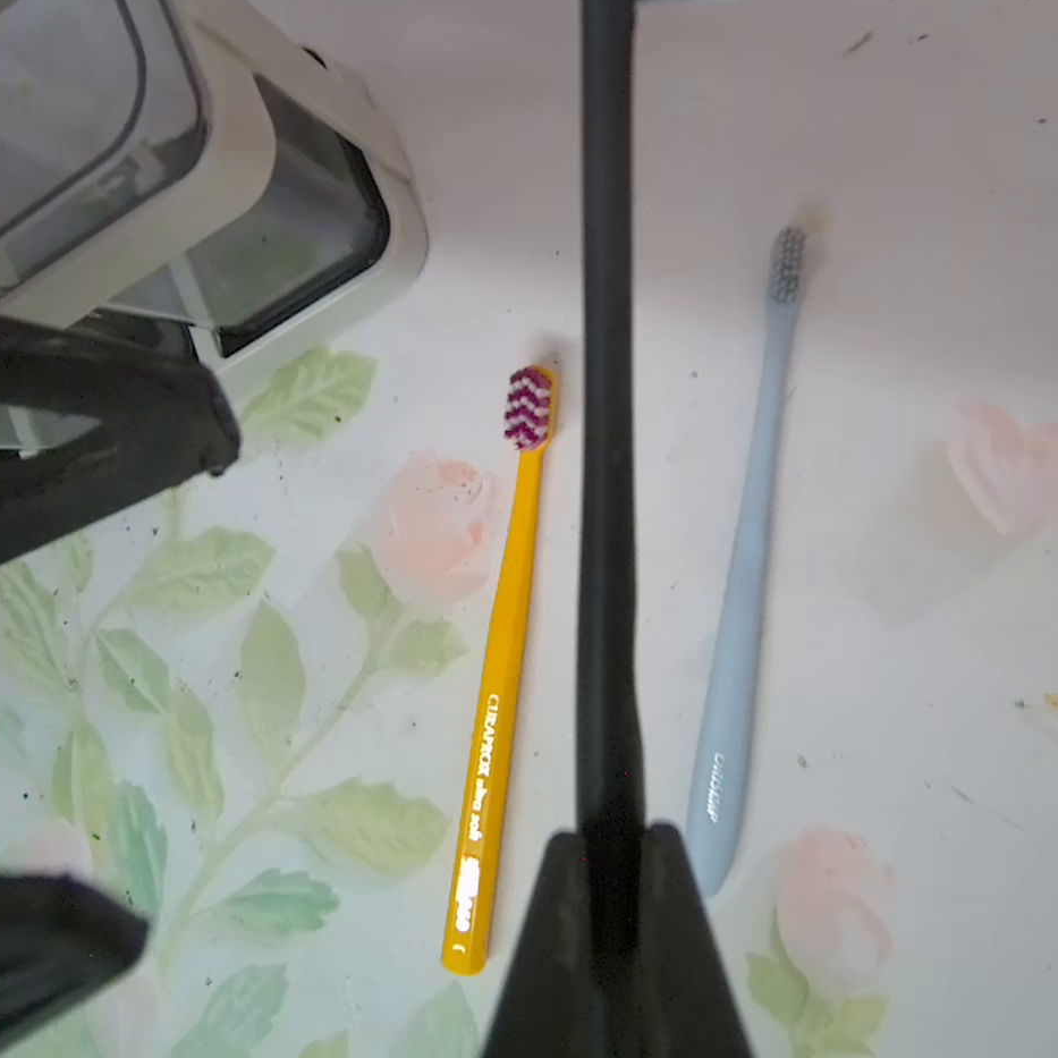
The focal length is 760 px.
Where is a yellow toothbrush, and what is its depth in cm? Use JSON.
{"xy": [530, 403], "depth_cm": 23.0}
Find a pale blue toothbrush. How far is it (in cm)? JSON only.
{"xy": [727, 719], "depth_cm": 22.9}
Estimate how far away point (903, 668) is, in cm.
22.1
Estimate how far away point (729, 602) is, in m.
0.229
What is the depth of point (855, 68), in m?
0.229
